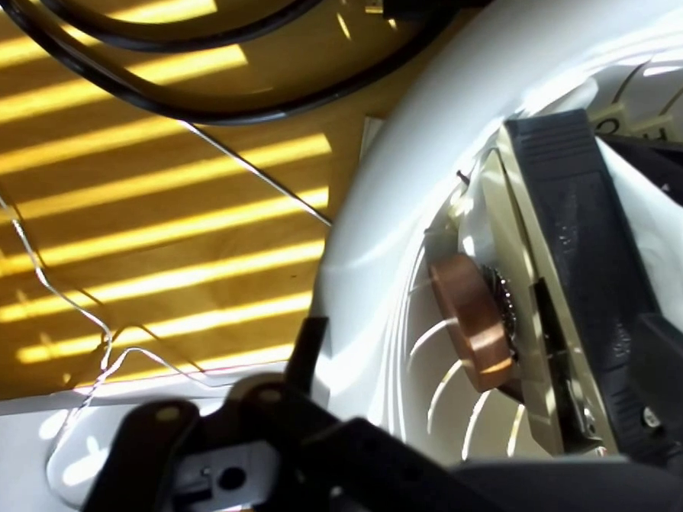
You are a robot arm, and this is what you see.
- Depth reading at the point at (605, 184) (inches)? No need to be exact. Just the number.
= 8
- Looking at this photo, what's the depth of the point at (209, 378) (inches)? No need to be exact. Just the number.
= 13
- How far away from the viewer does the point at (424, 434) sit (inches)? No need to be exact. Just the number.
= 9
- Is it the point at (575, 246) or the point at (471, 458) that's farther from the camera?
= point at (471, 458)
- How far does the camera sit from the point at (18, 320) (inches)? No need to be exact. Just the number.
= 14
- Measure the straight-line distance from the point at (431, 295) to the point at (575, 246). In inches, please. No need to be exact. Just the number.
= 3
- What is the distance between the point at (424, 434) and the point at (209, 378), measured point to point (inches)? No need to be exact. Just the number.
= 6
